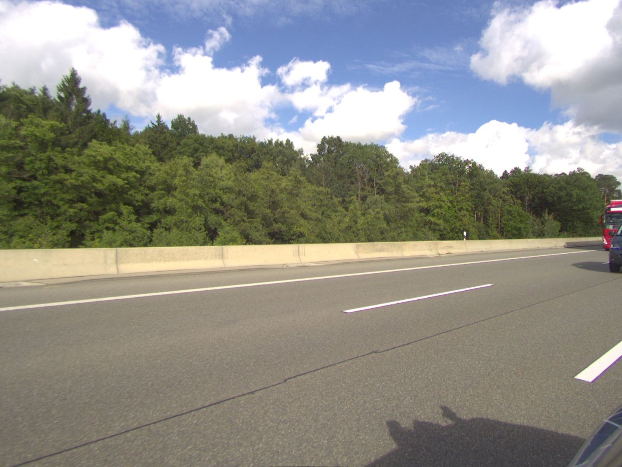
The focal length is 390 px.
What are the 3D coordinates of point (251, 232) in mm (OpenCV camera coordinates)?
(-6163, -81, 39843)

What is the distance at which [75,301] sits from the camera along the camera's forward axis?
297 inches

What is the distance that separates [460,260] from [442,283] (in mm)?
8536

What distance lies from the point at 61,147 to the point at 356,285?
38.8 metres

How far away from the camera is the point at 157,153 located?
62.3 metres

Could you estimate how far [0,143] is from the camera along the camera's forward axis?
26576mm

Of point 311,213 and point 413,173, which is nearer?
point 311,213

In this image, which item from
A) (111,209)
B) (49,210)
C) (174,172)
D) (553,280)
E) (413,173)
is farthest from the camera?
(413,173)

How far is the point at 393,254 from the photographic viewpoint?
783 inches

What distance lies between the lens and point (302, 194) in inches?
2213

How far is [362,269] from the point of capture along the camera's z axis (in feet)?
45.5

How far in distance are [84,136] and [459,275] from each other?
48807mm

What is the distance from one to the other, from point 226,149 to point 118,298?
2447 inches

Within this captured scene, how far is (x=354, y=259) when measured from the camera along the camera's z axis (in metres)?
17.1

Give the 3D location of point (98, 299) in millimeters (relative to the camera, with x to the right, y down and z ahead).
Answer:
(-4310, 1286, 7804)

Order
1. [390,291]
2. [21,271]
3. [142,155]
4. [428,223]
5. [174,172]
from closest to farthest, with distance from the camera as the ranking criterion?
[390,291] → [21,271] → [174,172] → [142,155] → [428,223]

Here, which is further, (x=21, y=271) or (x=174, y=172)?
(x=174, y=172)

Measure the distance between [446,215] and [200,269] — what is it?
73.4 m

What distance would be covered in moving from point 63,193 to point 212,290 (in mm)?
30159

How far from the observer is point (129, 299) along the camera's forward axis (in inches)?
310

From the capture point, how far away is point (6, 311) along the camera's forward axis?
652cm

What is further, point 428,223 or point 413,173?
point 413,173

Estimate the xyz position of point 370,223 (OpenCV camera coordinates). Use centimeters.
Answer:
(836, -128, 5433)
